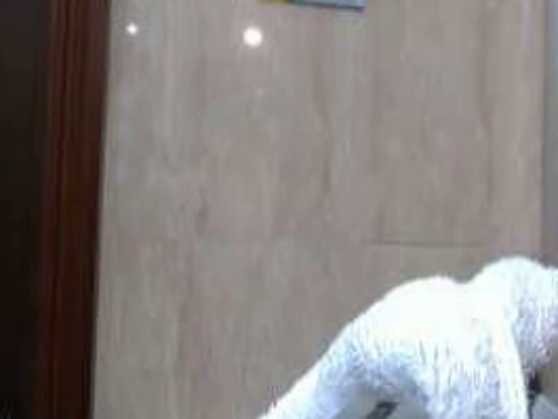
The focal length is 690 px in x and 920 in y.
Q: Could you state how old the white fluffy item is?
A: The age of the white fluffy item cannot be determined from the photo.
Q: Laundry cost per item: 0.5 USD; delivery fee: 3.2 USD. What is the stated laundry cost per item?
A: The stated laundry cost per item is 0.5 USD.
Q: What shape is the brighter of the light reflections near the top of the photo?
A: Roughly round
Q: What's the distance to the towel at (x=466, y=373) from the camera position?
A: Approximately 16.2 cm
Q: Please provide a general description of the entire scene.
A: The photo shows a glossy beige surface with faint streaks and two bright light reflections near the top. A dark brown, wood-like strip runs along the left side, and a white, fluffy, towel-like item occupies the lower right. A small part of another object is visible at the top edge.
